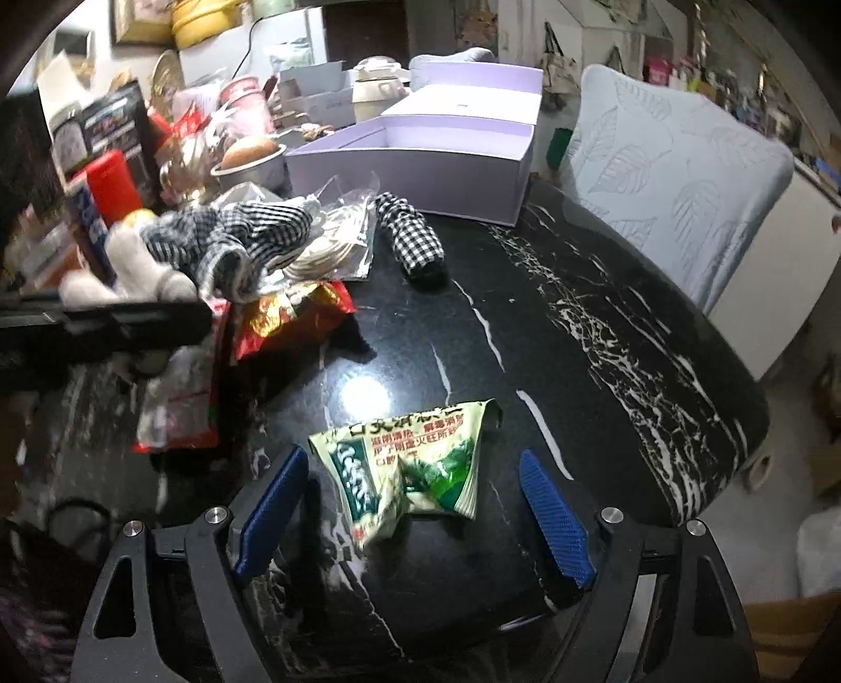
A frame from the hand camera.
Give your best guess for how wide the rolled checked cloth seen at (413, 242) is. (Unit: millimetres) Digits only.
29
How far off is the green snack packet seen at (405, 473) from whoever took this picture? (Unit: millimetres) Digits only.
107
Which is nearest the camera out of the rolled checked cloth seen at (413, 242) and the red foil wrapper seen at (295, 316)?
red foil wrapper
